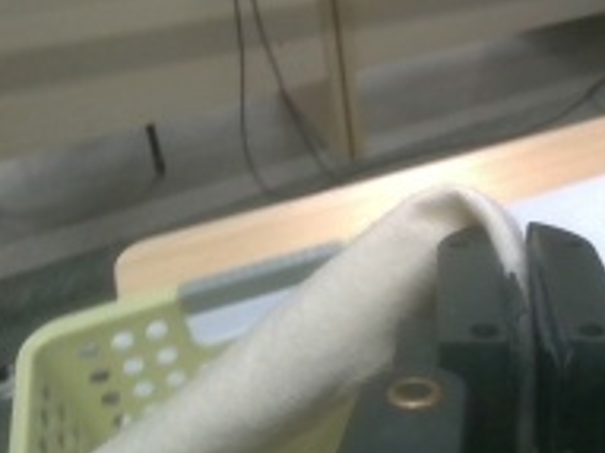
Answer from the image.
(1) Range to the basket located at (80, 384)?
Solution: 0.33 meters
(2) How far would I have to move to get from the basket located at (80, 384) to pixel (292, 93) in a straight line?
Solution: 1.48 meters
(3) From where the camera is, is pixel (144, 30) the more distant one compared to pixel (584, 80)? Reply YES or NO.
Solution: NO
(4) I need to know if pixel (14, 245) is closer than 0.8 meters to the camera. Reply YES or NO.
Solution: NO
